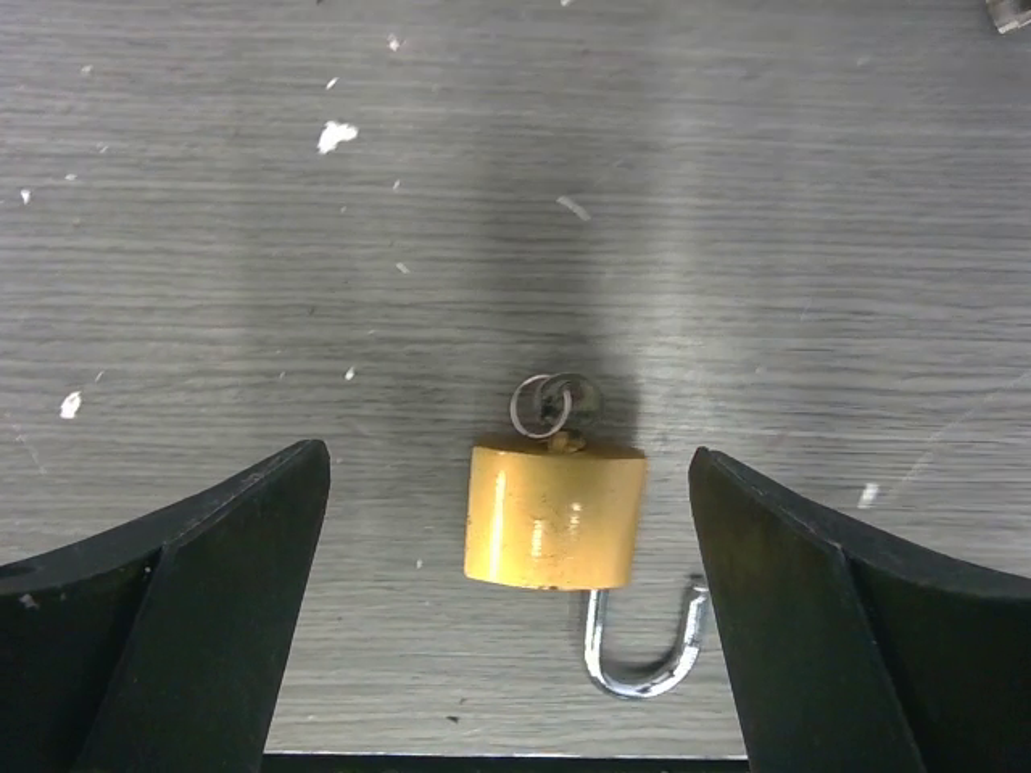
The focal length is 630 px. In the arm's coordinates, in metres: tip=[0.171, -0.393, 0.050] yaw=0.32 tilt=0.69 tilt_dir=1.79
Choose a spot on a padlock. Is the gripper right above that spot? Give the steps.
Padlock: at (556, 495)
Going straight down, the gripper lands at: (501, 435)
Error right in the picture ≈ 0.015 m
Error up in the picture ≈ -0.013 m
Picture right, in the arm's axes = (cos(yaw), sin(yaw)) = (cos(0.32), sin(0.32)) = (0.949, 0.315)
Picture up, in the arm's axes = (-sin(yaw), cos(yaw)) = (-0.315, 0.949)
Move = error right × picture right + error up × picture up = 0.015 × (0.949, 0.315) + (-0.013) × (-0.315, 0.949) = (0.018, -0.008) m
Goal = tip + move = (0.171, -0.393) + (0.018, -0.008) = (0.189, -0.401) m
Distance to move = √(0.018² + (-0.008)²) = 0.01970 m
Lined up (within 0.02 m)? 0.01970 < 0.02, so yes
